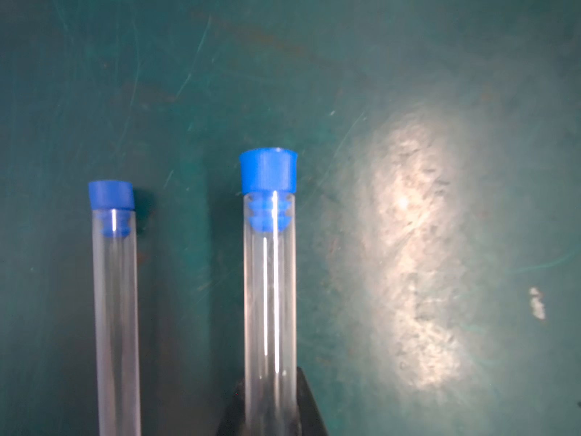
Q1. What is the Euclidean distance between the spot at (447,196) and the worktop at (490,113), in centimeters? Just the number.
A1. 3.4

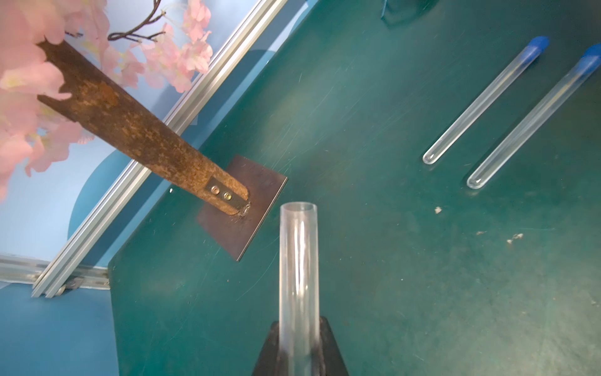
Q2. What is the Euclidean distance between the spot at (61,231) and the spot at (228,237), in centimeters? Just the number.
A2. 35.9

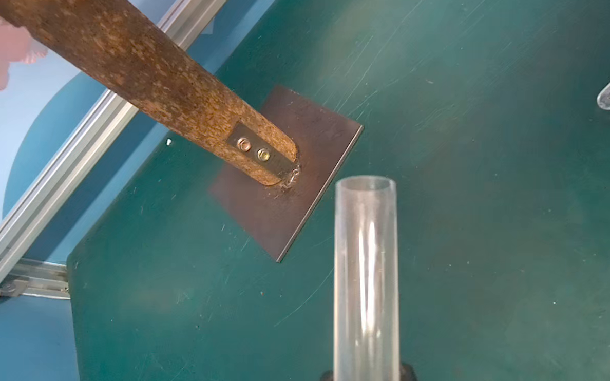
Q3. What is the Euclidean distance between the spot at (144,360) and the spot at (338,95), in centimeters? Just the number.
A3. 31.1

